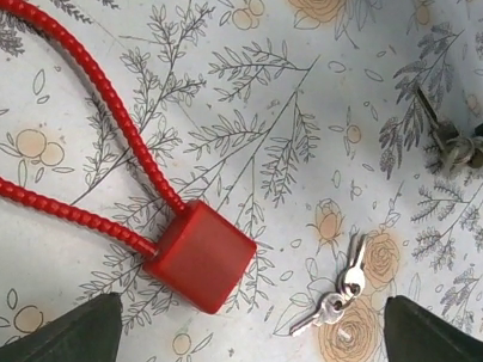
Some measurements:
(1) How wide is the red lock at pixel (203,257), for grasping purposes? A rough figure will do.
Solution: 3 centimetres
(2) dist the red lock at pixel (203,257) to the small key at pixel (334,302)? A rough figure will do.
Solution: 8 centimetres
